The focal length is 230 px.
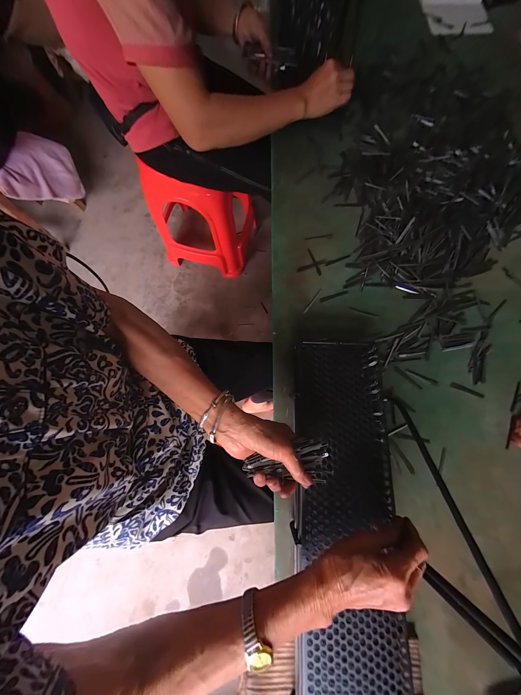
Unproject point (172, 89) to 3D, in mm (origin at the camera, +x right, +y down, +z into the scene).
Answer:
(-153, -446, 402)

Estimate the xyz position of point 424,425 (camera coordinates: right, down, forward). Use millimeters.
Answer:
(316, 150, 448)

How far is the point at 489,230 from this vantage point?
1.707 ft

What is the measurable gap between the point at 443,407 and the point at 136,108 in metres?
0.934

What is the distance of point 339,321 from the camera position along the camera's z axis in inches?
19.15

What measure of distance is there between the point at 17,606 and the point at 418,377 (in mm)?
604

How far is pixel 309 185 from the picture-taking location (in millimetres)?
544

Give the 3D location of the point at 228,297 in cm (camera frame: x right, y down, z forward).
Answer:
(-15.9, -24.5, 114.2)

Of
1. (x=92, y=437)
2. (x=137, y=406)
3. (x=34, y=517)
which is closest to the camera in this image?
(x=34, y=517)

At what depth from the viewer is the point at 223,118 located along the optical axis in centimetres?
42.6

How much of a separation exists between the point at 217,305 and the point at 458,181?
913 mm

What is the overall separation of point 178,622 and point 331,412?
1.206 feet

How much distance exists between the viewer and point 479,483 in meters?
0.421

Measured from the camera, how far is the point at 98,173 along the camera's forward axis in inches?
51.78

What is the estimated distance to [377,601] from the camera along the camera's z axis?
24.8cm

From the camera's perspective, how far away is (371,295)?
1.644ft

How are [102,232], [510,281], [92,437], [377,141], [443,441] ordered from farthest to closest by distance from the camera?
[102,232] → [377,141] → [510,281] → [443,441] → [92,437]

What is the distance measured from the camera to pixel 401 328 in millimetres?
480

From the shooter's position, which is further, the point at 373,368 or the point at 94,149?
the point at 94,149

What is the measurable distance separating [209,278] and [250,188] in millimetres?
503

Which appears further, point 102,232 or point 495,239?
point 102,232

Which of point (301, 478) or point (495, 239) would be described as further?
point (495, 239)

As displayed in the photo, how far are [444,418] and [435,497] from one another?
0.466ft
